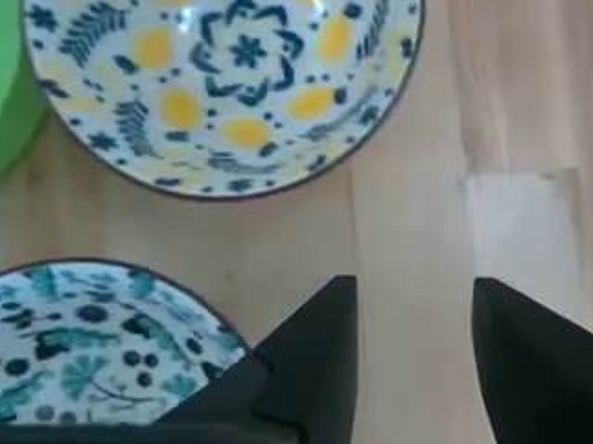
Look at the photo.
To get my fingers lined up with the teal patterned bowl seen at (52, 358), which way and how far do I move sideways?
left 11 cm
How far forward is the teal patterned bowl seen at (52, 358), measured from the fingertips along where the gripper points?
7 cm
